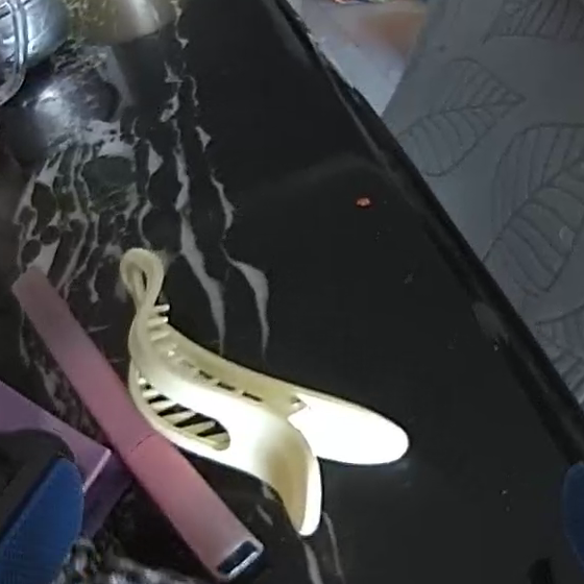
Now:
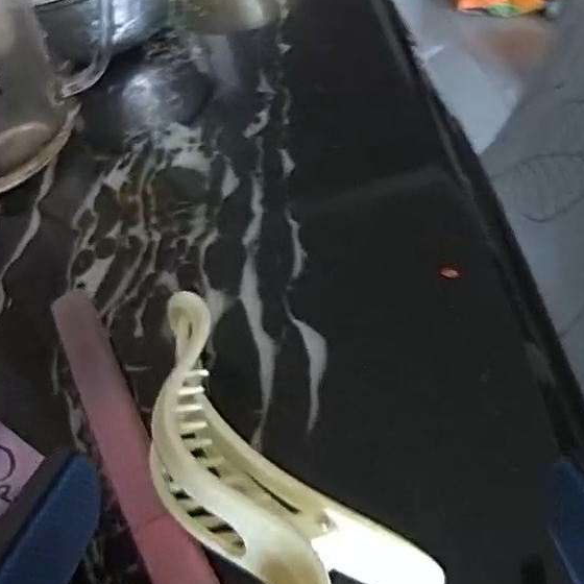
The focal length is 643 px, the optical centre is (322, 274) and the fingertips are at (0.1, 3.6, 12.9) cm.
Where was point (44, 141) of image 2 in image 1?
out of view
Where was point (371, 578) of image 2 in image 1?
[343, 455]
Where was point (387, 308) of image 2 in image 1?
[314, 238]
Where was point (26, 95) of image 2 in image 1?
out of view
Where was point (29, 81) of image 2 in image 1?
out of view
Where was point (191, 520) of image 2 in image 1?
[178, 431]
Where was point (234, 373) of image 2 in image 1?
[187, 318]
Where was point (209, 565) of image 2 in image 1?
[198, 472]
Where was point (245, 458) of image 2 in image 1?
[217, 364]
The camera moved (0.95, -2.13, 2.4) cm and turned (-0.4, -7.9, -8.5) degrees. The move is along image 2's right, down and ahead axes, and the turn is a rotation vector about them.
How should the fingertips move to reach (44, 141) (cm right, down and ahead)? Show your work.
Match in image 1: out of view, so can't triangulate
Depth by eye ~ 27.8 cm
Right of the camera ~ -13.1 cm
Down from the camera ~ -6.3 cm
From the fingertips = (right, down, depth) - fingertips = (-13.1, -6.3, 27.8) - (0.1, 3.6, 12.9) = (-13.2, -9.9, 14.9) cm
Between the fingers? no
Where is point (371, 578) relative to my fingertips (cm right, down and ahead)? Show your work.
Match in image 1: (343, 455)
Lens distortion: too large to triangulate
Depth by eye ~ 12.9 cm
Right of the camera ~ 1.1 cm
Down from the camera ~ 6.6 cm
From the fingertips = (right, down, depth) - fingertips = (1.1, 6.6, 12.9) - (0.1, 3.6, 12.9) = (1.0, 3.0, 0.0) cm
Between the fingers? no
